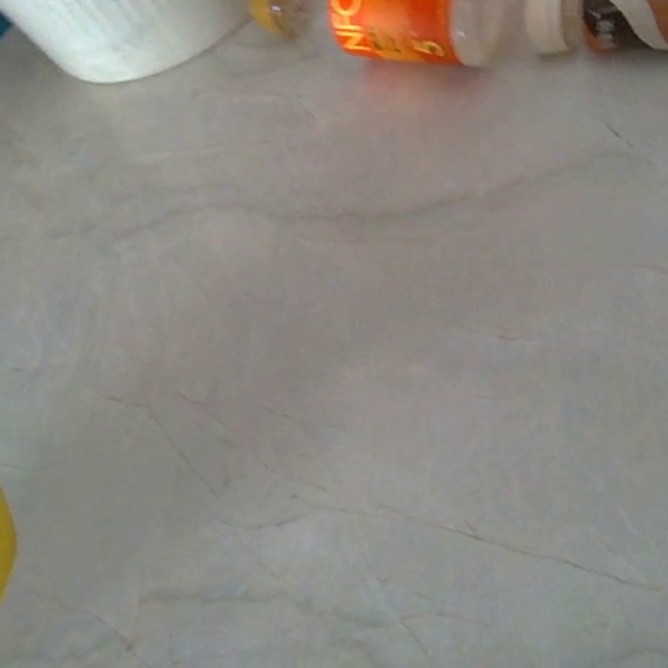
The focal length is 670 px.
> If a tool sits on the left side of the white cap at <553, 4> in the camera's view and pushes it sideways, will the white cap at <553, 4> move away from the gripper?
yes
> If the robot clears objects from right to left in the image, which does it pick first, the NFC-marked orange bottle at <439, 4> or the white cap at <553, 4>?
the white cap
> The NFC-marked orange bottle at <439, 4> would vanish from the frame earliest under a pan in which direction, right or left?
left
